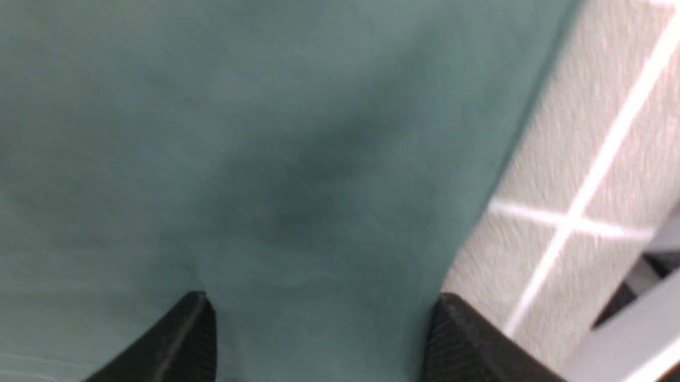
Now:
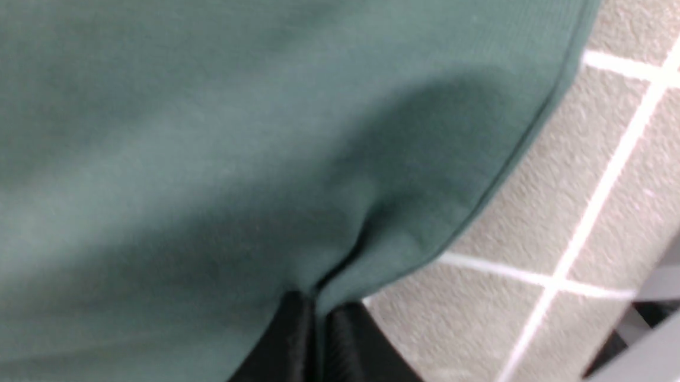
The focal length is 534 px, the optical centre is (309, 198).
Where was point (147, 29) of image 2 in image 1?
out of view
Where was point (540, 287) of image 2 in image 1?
[554, 227]
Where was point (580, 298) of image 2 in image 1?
[595, 238]
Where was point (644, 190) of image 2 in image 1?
[666, 126]
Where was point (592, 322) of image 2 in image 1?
[608, 263]
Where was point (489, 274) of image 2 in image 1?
[499, 214]
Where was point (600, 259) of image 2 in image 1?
[618, 197]
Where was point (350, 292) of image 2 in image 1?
moved
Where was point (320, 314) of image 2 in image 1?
on the gripper
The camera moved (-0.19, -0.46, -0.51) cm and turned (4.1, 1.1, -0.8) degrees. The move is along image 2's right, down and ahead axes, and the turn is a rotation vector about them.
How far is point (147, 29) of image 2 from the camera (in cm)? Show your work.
Match in image 1: out of view, so can't triangulate
Depth ≈ 9.6 cm
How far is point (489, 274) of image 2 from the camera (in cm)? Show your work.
Match in image 1: (499, 214)
Lens distortion: small
Without the rotation = (499, 214) rotated by (-4.1, -1.1, 0.8) degrees = (488, 255)
Disparity in y = 255 - 274 = -19 px
Pixels from centre = 255 - 198 = 57 px
Depth = (focal length · move down - pixels from centre · move ahead) / disparity = (534 · (-0.46) - 57 · (-0.51)) / (-19) = (-245.64 - (-29.07)) / (-19) = -216.57 / (-19) = 11.4 cm
